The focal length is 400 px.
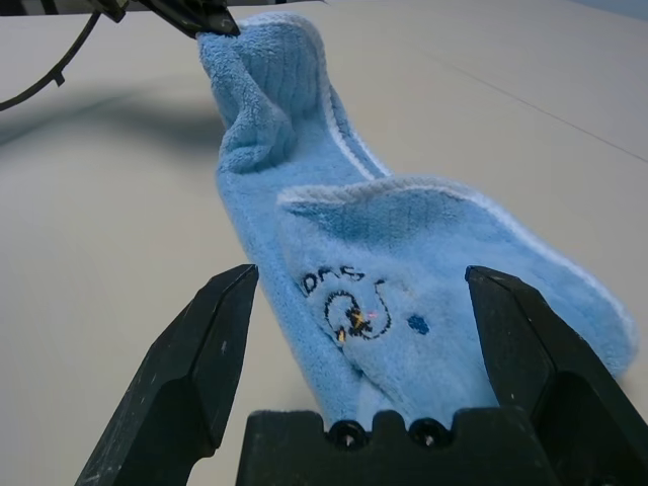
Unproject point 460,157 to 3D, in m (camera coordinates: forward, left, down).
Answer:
(0.360, -0.128, -0.079)

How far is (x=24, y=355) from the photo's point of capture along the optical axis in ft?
0.600

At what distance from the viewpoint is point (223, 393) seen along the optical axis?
0.093 meters

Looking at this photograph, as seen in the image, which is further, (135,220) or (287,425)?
(135,220)

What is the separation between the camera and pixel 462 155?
36.2 cm

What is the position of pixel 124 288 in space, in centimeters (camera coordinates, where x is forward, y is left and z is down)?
(21.6, 10.6, 2.4)

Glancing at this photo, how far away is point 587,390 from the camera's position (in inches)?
2.79

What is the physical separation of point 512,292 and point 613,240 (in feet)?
0.838

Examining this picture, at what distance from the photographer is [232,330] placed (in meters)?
0.102

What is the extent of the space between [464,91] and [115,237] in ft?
1.379

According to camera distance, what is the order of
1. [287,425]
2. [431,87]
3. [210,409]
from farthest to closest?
[431,87], [210,409], [287,425]

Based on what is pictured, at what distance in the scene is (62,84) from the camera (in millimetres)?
394

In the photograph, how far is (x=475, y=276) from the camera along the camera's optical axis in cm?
11.5

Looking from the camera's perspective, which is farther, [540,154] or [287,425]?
[540,154]

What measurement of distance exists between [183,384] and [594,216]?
1.117ft

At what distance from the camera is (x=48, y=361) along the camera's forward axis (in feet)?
0.594

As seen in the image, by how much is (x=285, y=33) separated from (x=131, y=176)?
0.496 feet

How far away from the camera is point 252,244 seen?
0.785 ft

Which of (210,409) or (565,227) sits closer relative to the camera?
(210,409)

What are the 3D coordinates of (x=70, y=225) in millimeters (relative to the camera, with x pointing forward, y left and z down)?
(250, 157, -12)

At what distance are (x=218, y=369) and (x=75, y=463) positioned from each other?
109 mm

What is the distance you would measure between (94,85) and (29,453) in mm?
372

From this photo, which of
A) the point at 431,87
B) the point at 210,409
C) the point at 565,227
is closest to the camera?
the point at 210,409
